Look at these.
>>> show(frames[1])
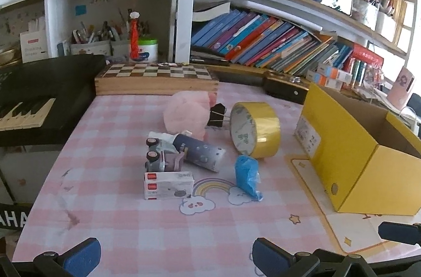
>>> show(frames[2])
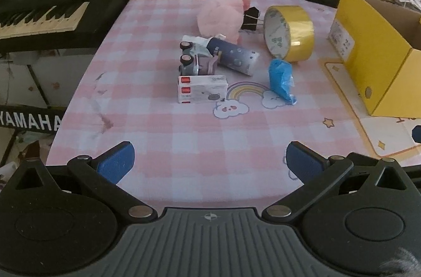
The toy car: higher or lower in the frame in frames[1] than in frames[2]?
lower
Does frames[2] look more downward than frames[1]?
yes
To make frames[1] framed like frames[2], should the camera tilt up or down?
down
